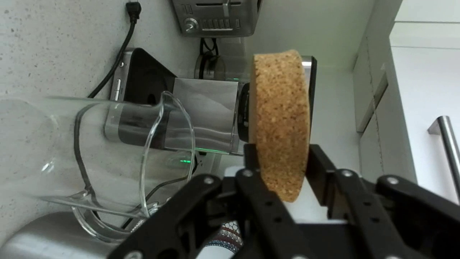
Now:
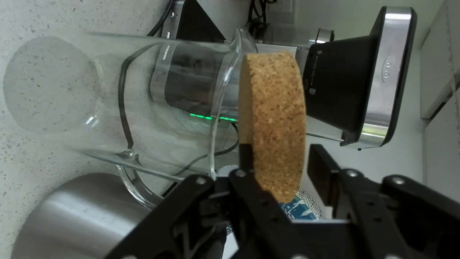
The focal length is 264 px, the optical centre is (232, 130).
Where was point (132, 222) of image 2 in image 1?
[89, 253]
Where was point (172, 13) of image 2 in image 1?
[122, 63]
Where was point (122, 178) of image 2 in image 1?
[77, 216]
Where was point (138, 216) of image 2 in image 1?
[94, 247]
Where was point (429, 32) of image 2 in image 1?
[357, 57]
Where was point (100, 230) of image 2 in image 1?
out of view
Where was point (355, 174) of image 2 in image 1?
on the gripper
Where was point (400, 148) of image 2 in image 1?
[341, 159]
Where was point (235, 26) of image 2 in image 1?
[186, 62]
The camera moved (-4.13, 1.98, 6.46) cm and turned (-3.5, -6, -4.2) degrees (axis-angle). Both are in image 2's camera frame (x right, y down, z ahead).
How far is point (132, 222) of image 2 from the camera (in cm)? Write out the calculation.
In image 1: (89, 253)
Lens distortion: small
Without the rotation = (89, 253) rotated by (3.5, 6, 4.2) degrees = (119, 219)
Disparity in x = 119 - 132 = -13 px
Pixels from centre = 119 - 232 = -113 px
Depth = (focal length · move right - pixels from centre · move ahead) / disparity = (264 · (-4.13) - (-113) · 6.46) / (-13) = (-1090.32 - (-729.98)) / (-13) = -360.34 / (-13) = 27.7 cm
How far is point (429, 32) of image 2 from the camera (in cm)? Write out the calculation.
In image 1: (357, 57)
Lens distortion: small
Without the rotation = (357, 57) rotated by (3.5, 6, 4.2) degrees = (402, 46)
Disparity in x = 402 - 429 = -27 px
Pixels from centre = 402 - 232 = 170 px
Depth = (focal length · move right - pixels from centre · move ahead) / disparity = (264 · (-4.13) - 170 · 6.46) / (-27) = (-1090.32 - 1098.2) / (-27) = -2188.52 / (-27) = 81.1 cm
